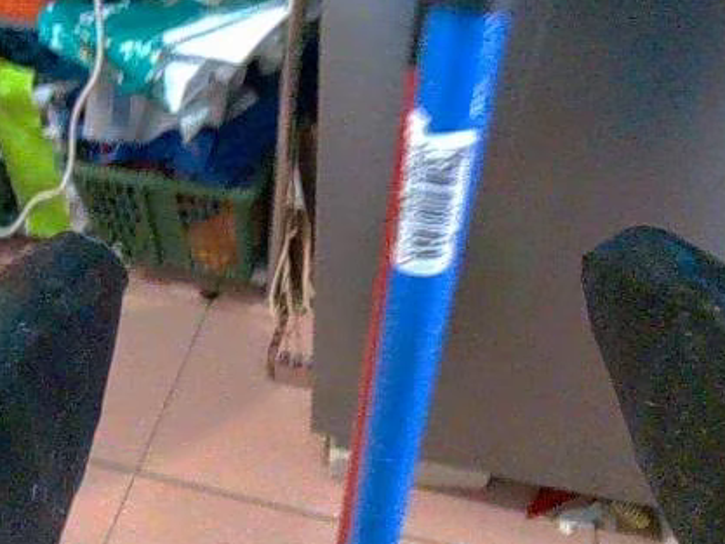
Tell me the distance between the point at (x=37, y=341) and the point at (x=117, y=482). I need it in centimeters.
91.6
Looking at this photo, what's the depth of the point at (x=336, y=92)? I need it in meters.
0.529
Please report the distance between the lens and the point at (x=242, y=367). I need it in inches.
40.2
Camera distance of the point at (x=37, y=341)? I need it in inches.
2.8
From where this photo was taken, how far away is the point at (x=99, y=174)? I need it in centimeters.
92.1
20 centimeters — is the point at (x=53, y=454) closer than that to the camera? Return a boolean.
True
